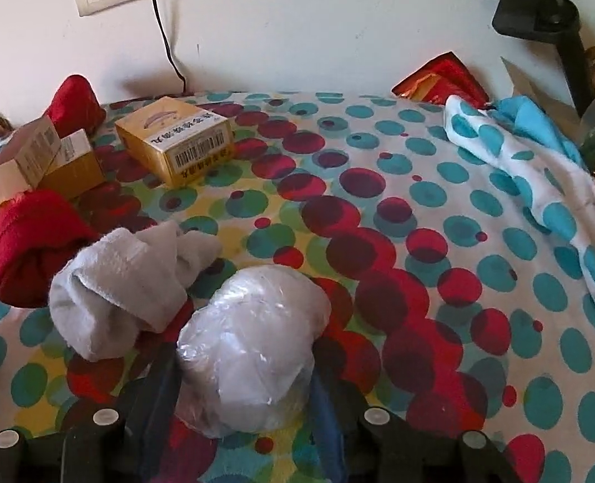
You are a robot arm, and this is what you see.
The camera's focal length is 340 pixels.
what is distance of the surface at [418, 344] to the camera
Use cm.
It's 13.0 centimetres away.
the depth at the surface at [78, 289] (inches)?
Approximately 4.1 inches.
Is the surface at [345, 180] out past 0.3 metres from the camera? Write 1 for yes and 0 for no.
0
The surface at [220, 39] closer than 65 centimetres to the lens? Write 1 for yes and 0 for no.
1
